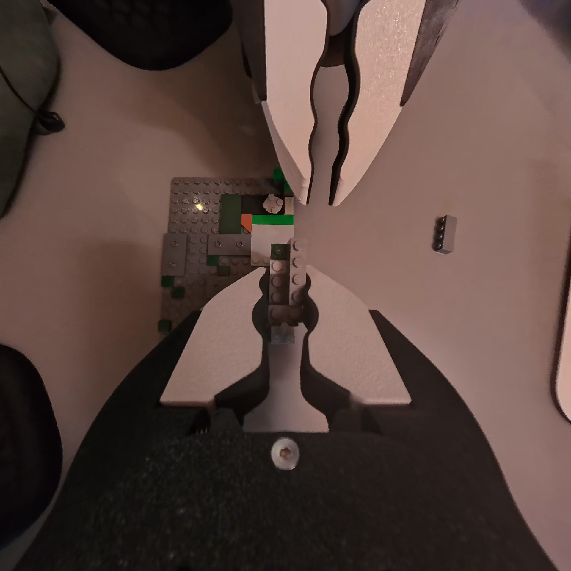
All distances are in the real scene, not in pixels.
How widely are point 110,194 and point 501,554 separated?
257 millimetres

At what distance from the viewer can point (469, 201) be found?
0.721ft

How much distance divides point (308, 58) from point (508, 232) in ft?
0.75

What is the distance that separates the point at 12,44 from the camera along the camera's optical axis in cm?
17.5

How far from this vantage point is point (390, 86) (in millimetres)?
112

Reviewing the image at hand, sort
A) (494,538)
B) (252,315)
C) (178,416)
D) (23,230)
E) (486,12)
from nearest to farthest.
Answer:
(494,538)
(178,416)
(252,315)
(23,230)
(486,12)

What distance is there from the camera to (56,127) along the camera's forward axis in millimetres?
193

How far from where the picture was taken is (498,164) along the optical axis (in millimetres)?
230

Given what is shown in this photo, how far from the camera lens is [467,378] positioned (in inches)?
7.53

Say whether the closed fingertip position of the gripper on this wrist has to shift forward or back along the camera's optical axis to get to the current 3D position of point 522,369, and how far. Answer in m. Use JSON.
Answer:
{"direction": "forward", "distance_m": 0.053}

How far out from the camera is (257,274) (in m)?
0.12

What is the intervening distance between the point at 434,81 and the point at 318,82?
0.391ft

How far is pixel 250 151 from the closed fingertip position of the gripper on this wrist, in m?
0.13

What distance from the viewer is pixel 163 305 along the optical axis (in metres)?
0.18

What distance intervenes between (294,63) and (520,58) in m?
0.32

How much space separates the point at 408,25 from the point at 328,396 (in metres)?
0.15

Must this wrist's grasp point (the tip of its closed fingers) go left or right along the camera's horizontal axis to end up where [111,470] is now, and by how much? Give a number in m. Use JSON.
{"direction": "left", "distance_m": 0.037}

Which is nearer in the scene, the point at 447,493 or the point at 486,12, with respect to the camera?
the point at 447,493

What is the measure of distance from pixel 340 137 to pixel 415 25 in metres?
0.05

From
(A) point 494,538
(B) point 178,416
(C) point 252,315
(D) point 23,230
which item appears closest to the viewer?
(A) point 494,538

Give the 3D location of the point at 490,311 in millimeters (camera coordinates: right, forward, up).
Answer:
(174, 203, -22)

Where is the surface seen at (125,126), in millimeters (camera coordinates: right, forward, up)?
(-135, 201, 133)

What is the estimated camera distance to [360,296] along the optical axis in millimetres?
195

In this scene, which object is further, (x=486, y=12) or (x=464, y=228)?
(x=486, y=12)

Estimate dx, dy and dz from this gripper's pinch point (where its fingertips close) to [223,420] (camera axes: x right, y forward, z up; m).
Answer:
(-0.015, -0.086, -0.041)

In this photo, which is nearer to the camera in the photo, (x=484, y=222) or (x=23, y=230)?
(x=23, y=230)

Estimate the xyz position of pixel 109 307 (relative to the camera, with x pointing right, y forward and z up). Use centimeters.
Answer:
(-12.9, 17.6, -1.6)
